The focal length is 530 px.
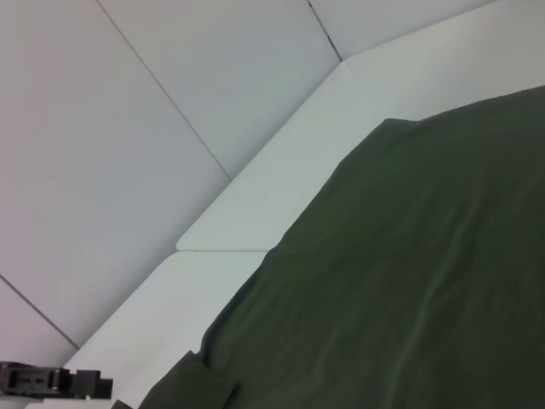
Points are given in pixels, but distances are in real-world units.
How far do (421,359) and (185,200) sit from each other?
0.64 meters

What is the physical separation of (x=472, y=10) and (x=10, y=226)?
82.8 cm

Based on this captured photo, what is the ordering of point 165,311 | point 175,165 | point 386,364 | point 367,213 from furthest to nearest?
point 175,165 → point 165,311 → point 367,213 → point 386,364

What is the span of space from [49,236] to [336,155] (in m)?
0.45

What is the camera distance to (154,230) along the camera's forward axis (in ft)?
3.07

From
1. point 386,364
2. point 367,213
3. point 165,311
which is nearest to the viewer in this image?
point 386,364

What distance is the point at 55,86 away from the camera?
32.22 inches

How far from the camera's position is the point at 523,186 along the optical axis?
1.600 feet

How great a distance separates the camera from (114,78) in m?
0.88

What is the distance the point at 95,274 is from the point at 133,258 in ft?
0.22

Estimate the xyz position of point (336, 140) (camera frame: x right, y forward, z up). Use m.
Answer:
(0.101, 0.848, 0.102)

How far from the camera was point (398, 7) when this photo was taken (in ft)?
3.31

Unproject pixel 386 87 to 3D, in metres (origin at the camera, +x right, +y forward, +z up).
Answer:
(0.190, 0.894, 0.196)

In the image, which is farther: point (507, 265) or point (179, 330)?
point (179, 330)

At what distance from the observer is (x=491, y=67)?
0.72 metres

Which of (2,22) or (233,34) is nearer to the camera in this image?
(2,22)

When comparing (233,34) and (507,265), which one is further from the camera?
(233,34)

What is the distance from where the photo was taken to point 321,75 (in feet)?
3.75

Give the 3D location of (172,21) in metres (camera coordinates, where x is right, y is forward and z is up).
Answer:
(-0.173, 0.937, 0.317)

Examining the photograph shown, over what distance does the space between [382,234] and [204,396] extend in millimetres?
242

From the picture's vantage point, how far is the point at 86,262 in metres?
0.86

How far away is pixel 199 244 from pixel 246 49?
40.7 centimetres

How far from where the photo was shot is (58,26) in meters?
0.82
